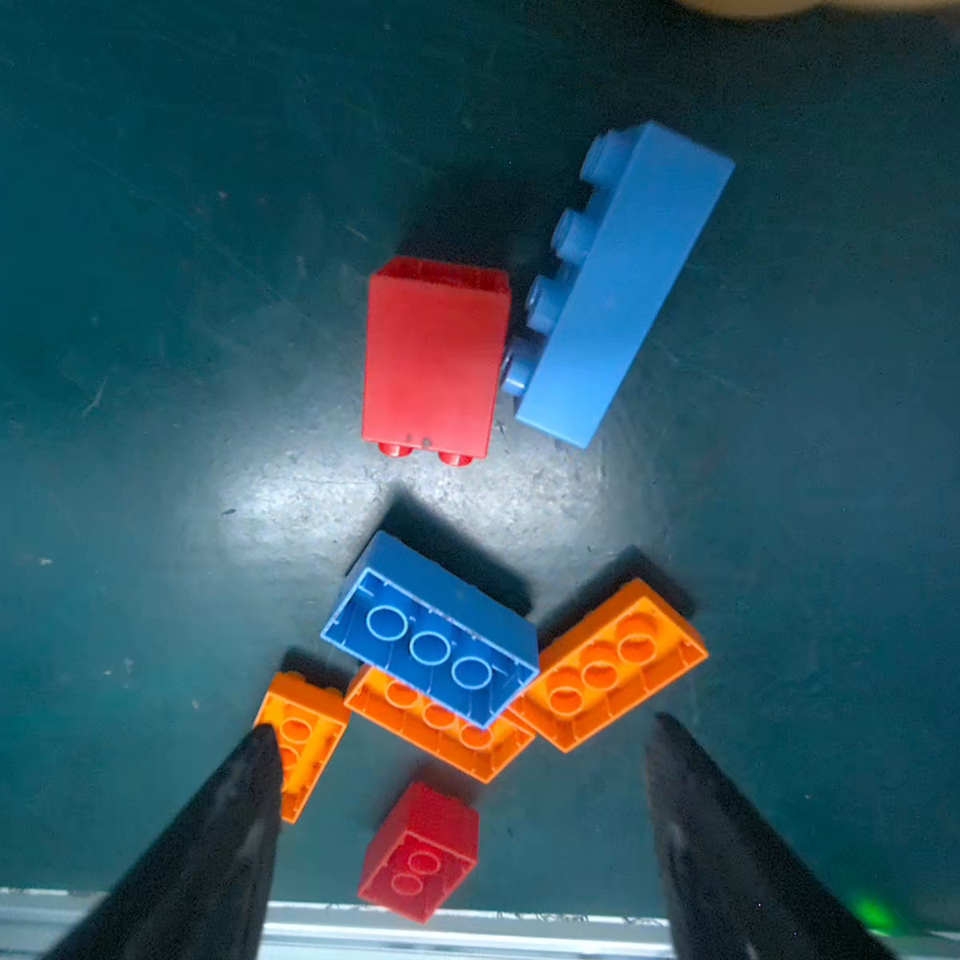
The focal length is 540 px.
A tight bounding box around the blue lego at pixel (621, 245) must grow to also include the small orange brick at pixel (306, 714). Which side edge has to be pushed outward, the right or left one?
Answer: left
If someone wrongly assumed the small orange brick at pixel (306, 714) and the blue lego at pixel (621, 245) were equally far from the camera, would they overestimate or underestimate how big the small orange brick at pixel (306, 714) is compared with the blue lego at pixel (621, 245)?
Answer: underestimate
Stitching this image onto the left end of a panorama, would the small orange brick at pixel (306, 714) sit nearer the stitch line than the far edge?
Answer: no
